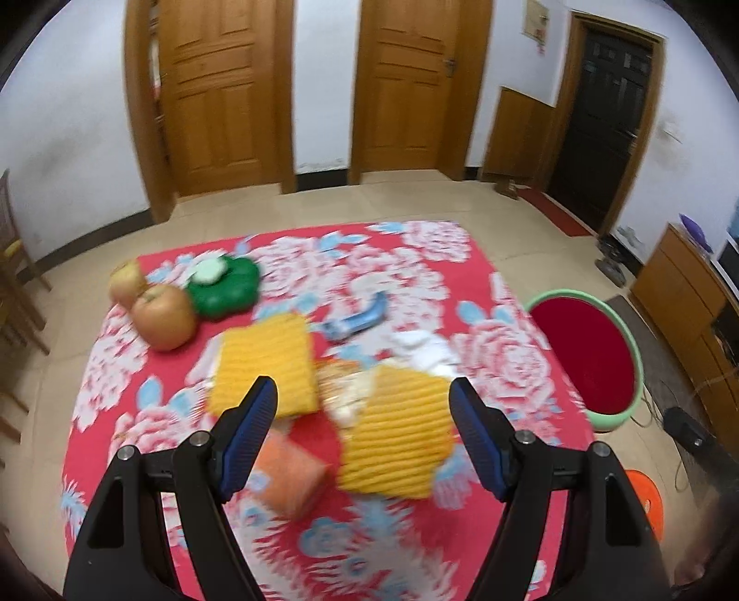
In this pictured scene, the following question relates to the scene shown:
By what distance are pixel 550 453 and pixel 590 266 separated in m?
2.01

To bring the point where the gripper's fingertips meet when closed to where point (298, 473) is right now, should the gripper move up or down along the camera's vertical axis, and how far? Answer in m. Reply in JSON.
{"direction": "down", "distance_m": 0.063}

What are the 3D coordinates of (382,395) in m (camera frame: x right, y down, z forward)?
(0.010, 0.053, 0.162)

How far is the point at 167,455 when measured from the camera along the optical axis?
0.06 metres

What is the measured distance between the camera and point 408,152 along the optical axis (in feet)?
6.63

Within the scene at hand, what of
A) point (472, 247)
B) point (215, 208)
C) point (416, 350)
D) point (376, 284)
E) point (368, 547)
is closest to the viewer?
point (368, 547)

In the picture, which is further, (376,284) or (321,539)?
(376,284)

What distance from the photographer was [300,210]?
60.72 inches

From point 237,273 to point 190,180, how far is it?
74.76 inches

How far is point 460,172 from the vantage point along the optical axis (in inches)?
79.76

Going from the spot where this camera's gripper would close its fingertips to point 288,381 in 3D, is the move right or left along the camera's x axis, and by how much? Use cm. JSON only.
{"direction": "left", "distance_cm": 5.0}

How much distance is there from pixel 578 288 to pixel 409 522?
161.4 centimetres

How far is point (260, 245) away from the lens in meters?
0.38

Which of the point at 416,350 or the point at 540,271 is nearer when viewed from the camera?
the point at 416,350

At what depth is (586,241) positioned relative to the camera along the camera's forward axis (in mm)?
1693

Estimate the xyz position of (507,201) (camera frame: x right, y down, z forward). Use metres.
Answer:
(1.113, -0.824, 1.930)

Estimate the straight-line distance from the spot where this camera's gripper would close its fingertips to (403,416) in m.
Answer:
0.05

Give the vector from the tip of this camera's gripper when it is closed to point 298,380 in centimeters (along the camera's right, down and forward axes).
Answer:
(-4.4, 1.3, 4.6)

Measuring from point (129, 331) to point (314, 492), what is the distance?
29.3cm

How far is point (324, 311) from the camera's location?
300 millimetres

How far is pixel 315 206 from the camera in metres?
1.58

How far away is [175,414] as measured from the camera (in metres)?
0.20

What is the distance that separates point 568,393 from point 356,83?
178.8 cm

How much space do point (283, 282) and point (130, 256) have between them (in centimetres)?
156.4

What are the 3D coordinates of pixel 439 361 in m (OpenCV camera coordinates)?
(0.059, 0.044, 0.221)

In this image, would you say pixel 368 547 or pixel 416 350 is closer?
pixel 368 547

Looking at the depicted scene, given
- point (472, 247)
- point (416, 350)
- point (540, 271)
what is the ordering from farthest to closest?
point (540, 271) → point (472, 247) → point (416, 350)
